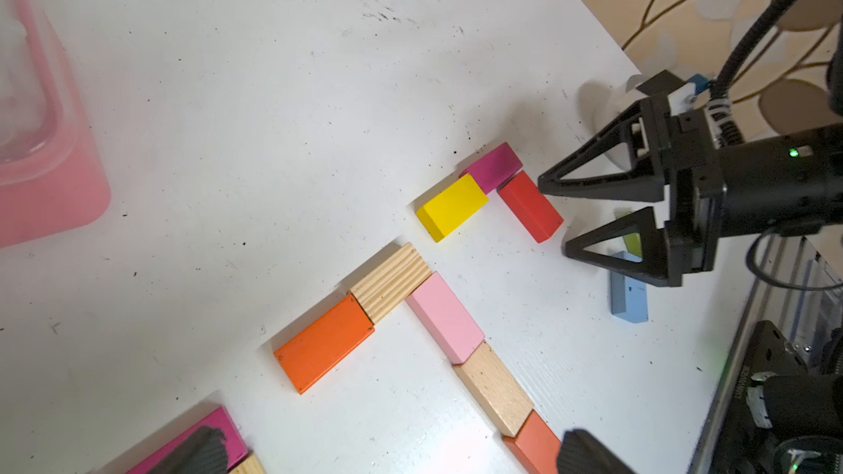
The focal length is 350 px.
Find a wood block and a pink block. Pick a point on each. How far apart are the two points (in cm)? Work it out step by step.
Wood block: at (505, 402), depth ≈ 25.0 cm
Pink block: at (435, 304), depth ≈ 25.5 cm
Gap across the image ≈ 8.1 cm
Depth gap = 25.5 − 25.0 = 0.5 cm
Distance = √(gap across the image² + depth gap²) = √(8.1² + 0.5²) = 8.1 cm
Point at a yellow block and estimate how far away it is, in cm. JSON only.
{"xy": [463, 198], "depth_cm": 29.4}
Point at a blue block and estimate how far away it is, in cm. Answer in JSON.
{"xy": [630, 306], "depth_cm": 32.2}
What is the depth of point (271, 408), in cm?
21.3
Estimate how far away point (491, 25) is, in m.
0.405
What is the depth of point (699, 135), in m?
0.220
